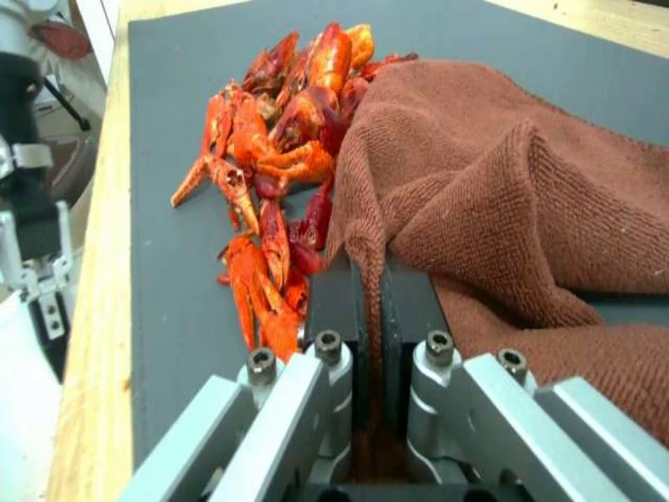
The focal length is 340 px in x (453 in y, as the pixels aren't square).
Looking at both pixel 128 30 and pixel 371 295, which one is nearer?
pixel 371 295

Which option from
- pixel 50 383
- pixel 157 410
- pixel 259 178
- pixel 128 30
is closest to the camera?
pixel 157 410

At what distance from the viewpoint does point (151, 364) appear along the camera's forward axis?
118 mm

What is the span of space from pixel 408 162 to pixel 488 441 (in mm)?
98

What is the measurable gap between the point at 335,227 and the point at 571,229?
0.300 ft

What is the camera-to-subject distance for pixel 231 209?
0.545 ft

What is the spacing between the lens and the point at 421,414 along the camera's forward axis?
87 millimetres

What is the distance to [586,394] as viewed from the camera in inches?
2.80

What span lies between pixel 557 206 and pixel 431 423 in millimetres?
87

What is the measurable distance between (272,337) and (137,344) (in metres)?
0.05

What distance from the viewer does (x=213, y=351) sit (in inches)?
4.77

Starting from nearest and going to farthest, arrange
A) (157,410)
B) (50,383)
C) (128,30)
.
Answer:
(157,410), (50,383), (128,30)

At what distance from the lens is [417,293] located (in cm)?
10.2

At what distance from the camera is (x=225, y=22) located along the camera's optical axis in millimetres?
384

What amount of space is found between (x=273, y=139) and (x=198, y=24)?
280 mm

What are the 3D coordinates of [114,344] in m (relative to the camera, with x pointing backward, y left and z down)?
(-0.124, 0.082, 0.025)

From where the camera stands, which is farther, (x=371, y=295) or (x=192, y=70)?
(x=192, y=70)

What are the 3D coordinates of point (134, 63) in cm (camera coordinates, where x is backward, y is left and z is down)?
(-31.9, 19.3, -13.6)

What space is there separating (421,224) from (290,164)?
0.08 m

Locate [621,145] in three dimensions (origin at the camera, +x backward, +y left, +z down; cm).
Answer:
(-19.8, -16.5, -4.8)

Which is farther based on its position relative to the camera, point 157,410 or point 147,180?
point 147,180

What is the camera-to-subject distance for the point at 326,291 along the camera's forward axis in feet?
0.35

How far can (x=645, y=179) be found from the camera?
0.18 meters
